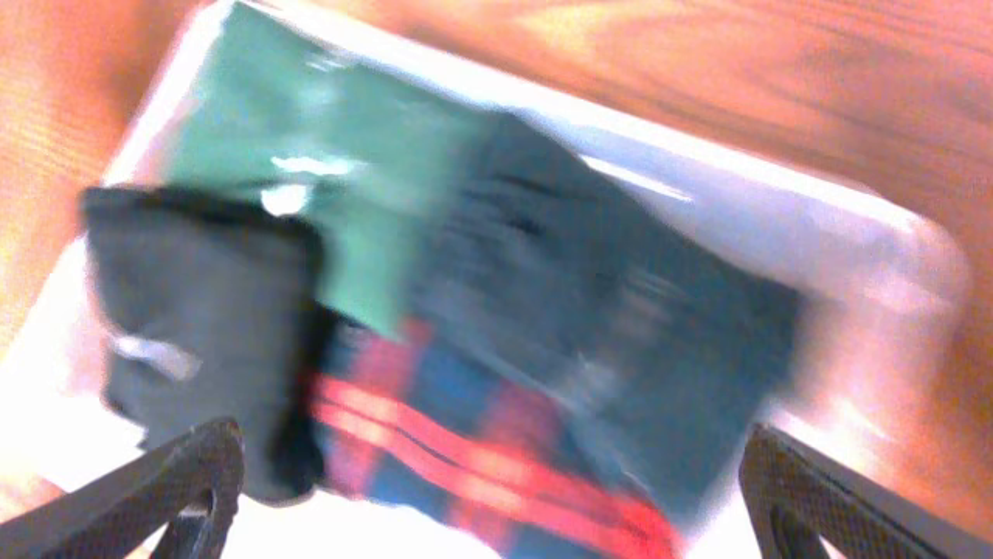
> Answer down or up: on screen, which way is the green garment at pixel (304, 121) from the plaid shirt at pixel (446, 441)?
up
> Would the green garment at pixel (304, 121) require a move to the left to line up with the stationary gripper? (yes/no)
no
> In what sideways direction, relative to this photo, does the plaid shirt at pixel (446, 441) have to be moved to line up with the gripper?
right
> If the camera-carrying gripper advances 10cm, do the fingertips travel past the point even with the green garment at pixel (304, 121)? (yes/no)
no
